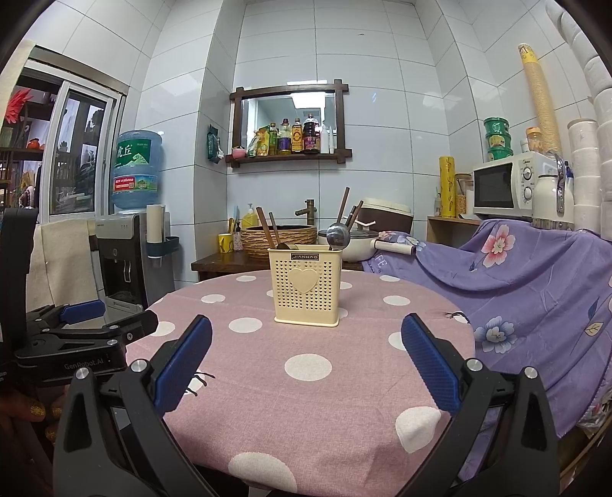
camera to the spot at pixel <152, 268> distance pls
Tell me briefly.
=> Approximately 93.9cm.
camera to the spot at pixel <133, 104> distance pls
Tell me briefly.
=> Approximately 95.6cm.
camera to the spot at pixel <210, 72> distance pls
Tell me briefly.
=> Approximately 99.8cm.
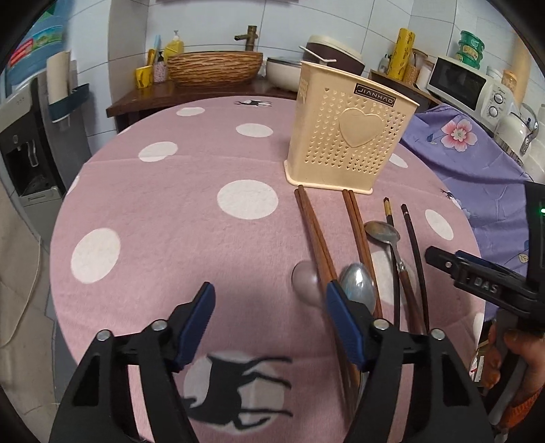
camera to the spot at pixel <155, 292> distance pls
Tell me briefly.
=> Approximately 15.2cm.
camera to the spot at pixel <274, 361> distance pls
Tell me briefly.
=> Approximately 13.3cm.
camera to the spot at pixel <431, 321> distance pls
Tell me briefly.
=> Approximately 16.1cm.
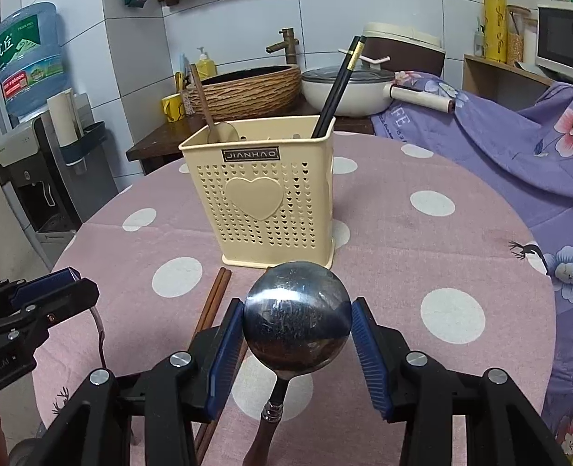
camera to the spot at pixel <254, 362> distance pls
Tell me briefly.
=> Approximately 23.7cm.
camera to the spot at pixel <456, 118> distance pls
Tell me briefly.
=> Approximately 59.1cm.
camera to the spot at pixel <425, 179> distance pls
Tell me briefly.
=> Approximately 44.2cm.
